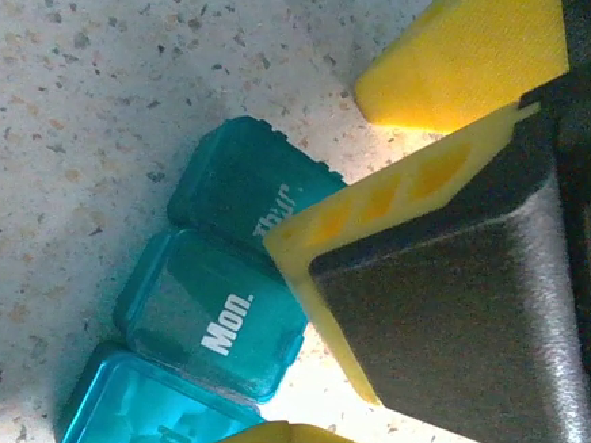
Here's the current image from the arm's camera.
In this picture, how far from the camera is pixel (542, 371)?
73 mm

In this picture, how far from the camera is pixel (244, 374)?
118 mm

In this picture, how far from the camera is pixel (259, 431)?
82 mm

In this picture, how far from the camera is pixel (473, 8)?
135 mm

In this picture, how far from the camera is pixel (452, 171)?
74 mm

In this picture, how far from the camera is pixel (4, 18)?
116 mm

